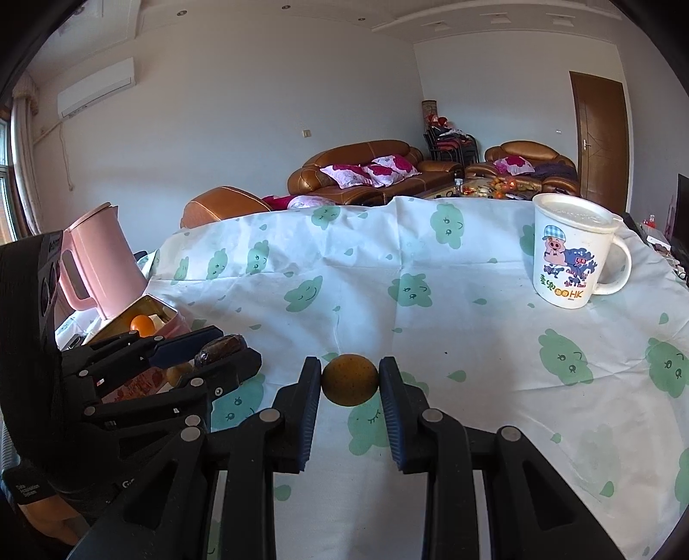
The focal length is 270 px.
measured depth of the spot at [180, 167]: 1.858 m
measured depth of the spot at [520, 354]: 0.176 m
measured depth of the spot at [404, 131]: 3.468 m
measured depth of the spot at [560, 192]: 2.096 m
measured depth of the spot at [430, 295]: 0.262 m
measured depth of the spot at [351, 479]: 0.125 m
